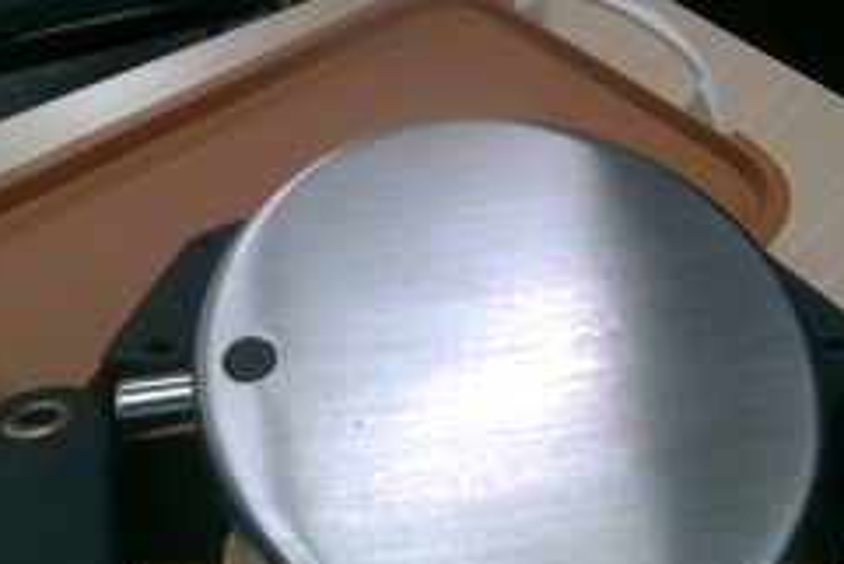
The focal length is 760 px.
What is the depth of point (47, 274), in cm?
22.7
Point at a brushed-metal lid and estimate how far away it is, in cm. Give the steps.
Location: (509, 394)
Edge pixels: (197, 387), (810, 375)
Span in the image = sqrt((810 - 197)^2 + (387 - 375)^2) = 613 px
True span: about 5.7 cm
Depth = focal length * true span / span in the image = 760 * 5.7 / 613 = 7.1 cm
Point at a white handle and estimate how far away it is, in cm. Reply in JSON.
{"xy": [534, 5], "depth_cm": 31.7}
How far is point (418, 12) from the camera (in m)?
0.331
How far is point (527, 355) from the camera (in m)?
0.072
